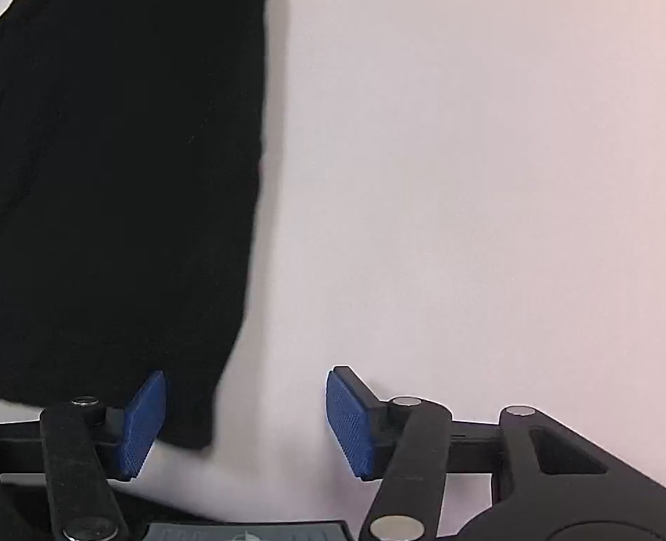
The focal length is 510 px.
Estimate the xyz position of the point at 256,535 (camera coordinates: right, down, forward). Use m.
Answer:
(-0.008, 0.033, 0.058)

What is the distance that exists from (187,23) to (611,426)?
0.287 metres

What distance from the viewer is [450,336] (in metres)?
0.170

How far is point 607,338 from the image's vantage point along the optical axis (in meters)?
0.145

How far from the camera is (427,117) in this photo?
19.3 centimetres

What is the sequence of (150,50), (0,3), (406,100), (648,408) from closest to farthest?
(648,408), (406,100), (150,50), (0,3)

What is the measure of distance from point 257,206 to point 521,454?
0.539 ft

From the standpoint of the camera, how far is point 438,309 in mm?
174

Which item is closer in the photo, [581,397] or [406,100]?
[581,397]

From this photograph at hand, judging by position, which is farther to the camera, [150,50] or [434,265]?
[150,50]

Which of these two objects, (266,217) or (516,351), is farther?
(266,217)

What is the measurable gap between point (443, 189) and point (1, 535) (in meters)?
0.168

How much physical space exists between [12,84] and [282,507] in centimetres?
40.1

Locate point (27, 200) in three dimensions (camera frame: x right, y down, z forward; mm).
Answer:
(-204, -47, 308)

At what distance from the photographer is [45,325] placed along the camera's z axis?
266 mm

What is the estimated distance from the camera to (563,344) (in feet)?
0.496

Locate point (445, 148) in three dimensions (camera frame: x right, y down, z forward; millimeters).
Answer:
(42, -44, 187)

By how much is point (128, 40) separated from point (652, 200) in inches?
12.00

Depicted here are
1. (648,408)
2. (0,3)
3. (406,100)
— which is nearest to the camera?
(648,408)

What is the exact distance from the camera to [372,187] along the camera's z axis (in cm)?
19.7

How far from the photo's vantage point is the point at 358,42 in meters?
0.216

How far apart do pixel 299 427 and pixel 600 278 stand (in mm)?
117

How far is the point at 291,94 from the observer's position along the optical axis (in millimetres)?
226
